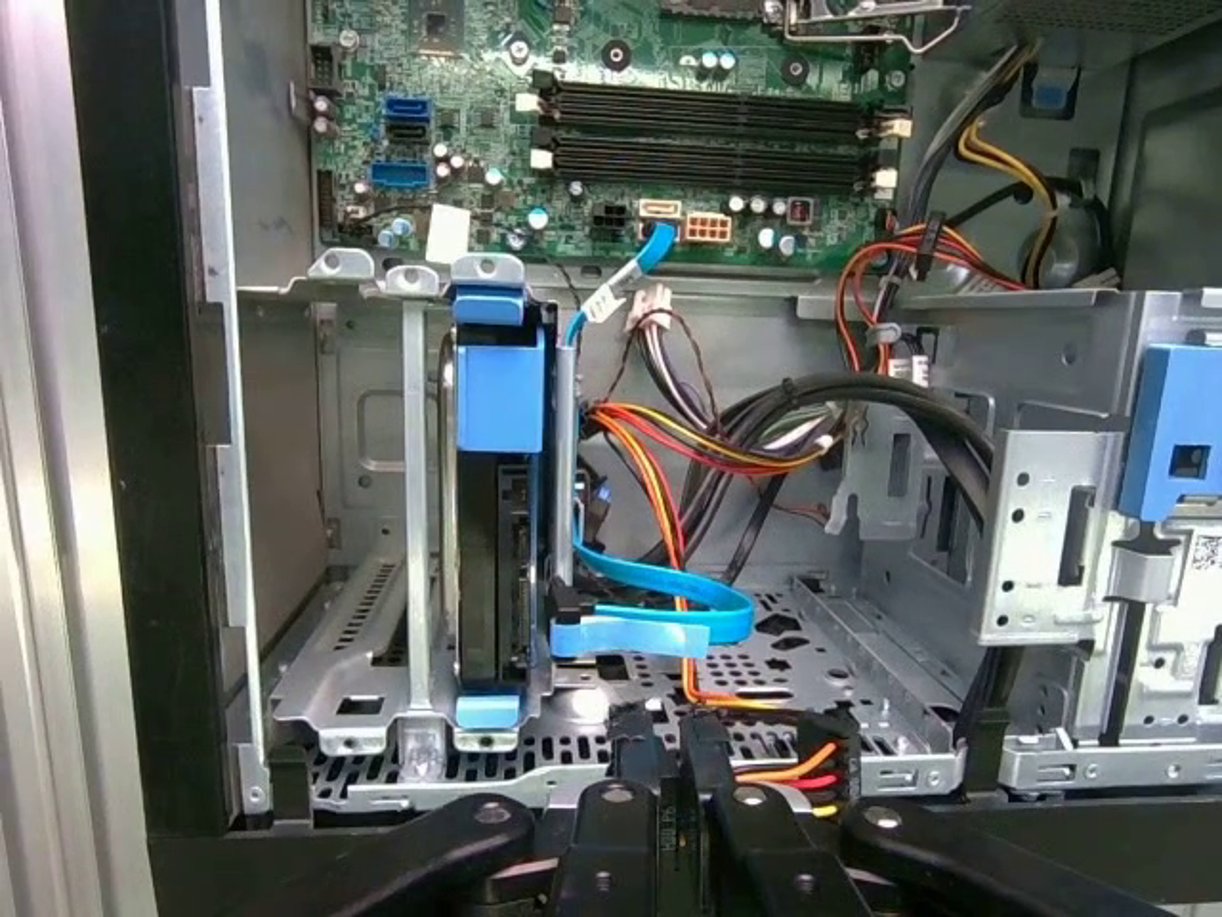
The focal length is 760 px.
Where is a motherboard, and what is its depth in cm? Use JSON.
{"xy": [531, 128], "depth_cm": 31.4}
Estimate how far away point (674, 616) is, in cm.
17.9
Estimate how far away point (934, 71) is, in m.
0.335
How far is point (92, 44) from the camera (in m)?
0.152
